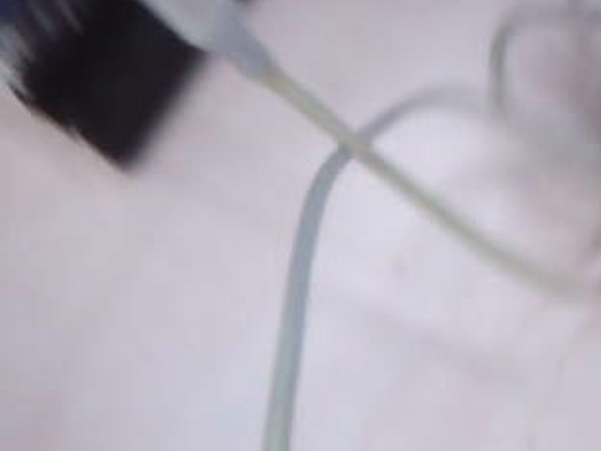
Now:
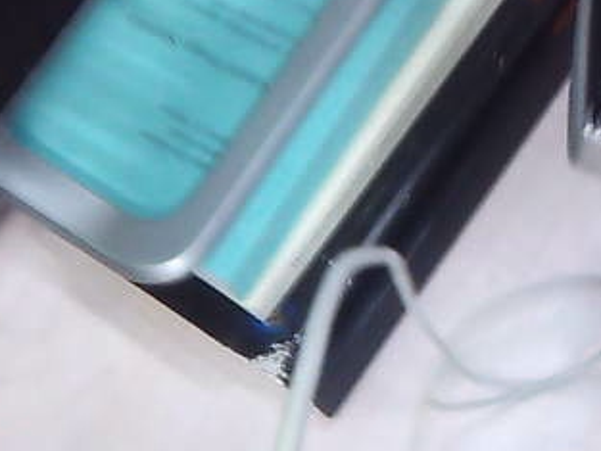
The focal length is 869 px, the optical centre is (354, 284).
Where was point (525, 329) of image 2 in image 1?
[433, 41]
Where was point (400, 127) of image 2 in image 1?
out of view
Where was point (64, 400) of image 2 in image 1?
out of view
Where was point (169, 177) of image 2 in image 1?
out of view
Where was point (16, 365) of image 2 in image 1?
out of view
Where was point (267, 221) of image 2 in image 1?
out of view
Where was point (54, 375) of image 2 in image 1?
out of view
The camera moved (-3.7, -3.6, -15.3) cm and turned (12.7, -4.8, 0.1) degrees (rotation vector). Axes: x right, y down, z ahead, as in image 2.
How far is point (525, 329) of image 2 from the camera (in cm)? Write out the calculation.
Match in image 1: (433, 41)
Lens distortion: small
With the camera's turn undone = (433, 41) rotated by (-12.7, 4.8, -0.1) degrees = (503, 238)
Shift in y = 238 - 329 = -91 px
Pixels from centre = 238 - 284 = -46 px
Depth = (focal length * move down - pixels from centre * move ahead) / shift = (869 * (-3.6) - (-46) * (-15.3)) / (-91) = (-3128.4 - 703.8) / (-91) = -3832.2 / (-91) = 42.1 cm
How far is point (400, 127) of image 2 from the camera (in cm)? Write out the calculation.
Match in image 1: out of view, so can't triangulate
Depth ≈ 40.4 cm
